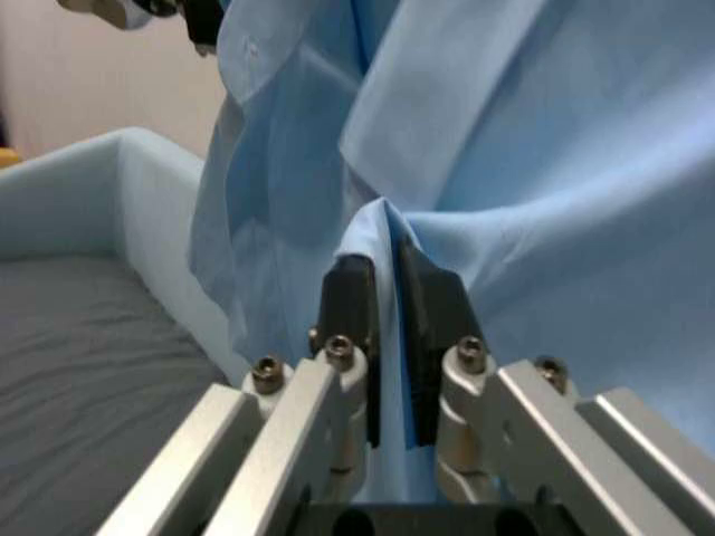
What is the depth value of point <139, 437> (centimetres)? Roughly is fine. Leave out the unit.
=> 71
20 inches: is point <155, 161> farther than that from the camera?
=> Yes
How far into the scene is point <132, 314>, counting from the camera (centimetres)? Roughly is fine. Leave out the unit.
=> 106
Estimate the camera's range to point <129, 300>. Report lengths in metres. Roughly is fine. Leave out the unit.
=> 1.11
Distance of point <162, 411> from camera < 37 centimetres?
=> No
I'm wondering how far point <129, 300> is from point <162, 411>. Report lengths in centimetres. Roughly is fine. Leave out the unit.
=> 45
